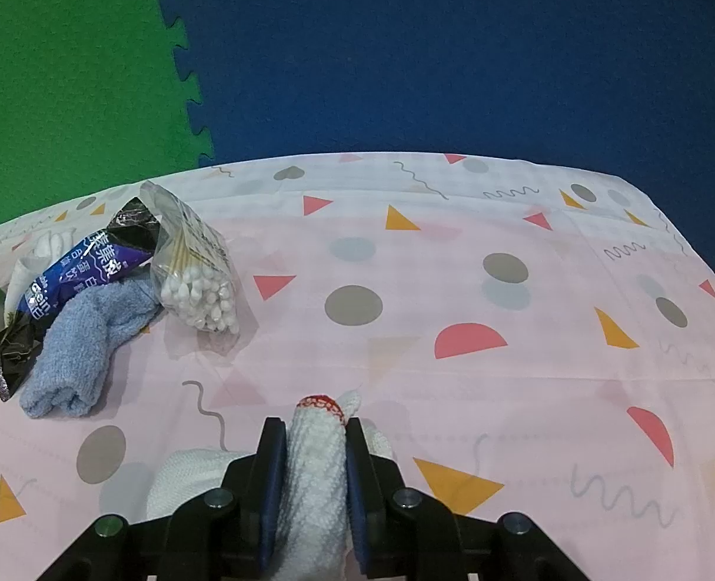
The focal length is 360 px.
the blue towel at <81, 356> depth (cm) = 13
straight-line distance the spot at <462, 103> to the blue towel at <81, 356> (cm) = 41
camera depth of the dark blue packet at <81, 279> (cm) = 16
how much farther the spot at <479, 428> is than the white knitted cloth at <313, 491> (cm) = 6
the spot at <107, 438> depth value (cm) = 13
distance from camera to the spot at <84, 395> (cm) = 13
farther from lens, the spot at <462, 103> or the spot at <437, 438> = spot at <462, 103>
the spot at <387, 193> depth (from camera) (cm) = 31
